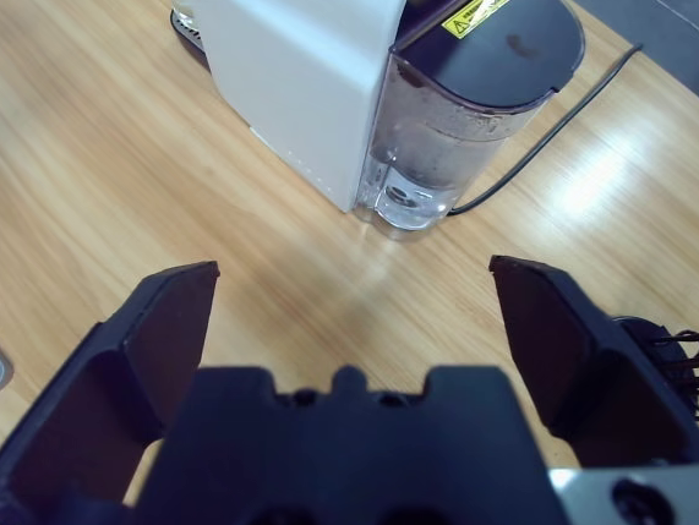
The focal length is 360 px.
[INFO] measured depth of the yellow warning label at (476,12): 19.0 cm
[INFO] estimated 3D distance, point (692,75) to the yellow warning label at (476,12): 212.3 cm
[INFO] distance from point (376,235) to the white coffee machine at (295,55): 15.8 cm
